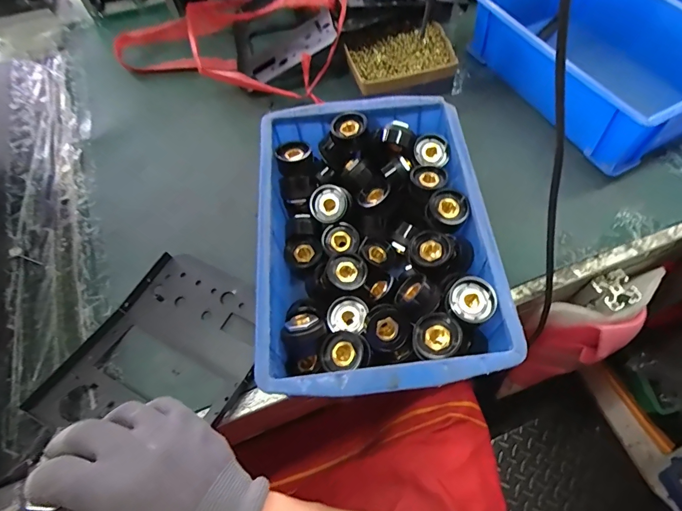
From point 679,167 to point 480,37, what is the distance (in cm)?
30.5

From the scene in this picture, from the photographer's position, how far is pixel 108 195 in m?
0.506

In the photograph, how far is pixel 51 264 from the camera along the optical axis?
0.464 meters

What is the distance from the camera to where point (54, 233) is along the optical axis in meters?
0.482

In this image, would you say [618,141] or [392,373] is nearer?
[392,373]

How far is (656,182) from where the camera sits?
44.3cm

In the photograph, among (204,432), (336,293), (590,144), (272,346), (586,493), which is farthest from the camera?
(586,493)

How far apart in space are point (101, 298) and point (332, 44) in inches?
15.74

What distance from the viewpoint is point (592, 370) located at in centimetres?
94.2

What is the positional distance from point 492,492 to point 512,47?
57.4cm

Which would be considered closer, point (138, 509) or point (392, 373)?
point (138, 509)

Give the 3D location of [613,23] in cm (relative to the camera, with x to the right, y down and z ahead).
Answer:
(40.4, -34.3, 55.4)

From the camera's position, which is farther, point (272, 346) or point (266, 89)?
point (266, 89)

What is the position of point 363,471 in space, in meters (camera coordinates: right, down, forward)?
(0.031, 0.275, 0.503)

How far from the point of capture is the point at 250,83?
0.544 m

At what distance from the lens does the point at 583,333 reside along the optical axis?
43.2cm

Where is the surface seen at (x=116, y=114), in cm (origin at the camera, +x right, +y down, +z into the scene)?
(-30.8, -19.6, 58.0)

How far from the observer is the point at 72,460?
22.8cm

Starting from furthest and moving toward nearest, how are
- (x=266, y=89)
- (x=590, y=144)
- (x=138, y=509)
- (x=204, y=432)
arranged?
1. (x=266, y=89)
2. (x=590, y=144)
3. (x=204, y=432)
4. (x=138, y=509)

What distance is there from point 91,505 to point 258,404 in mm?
166

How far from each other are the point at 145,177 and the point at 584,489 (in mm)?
1151

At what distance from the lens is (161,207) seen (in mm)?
484

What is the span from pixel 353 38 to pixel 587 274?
1.371ft
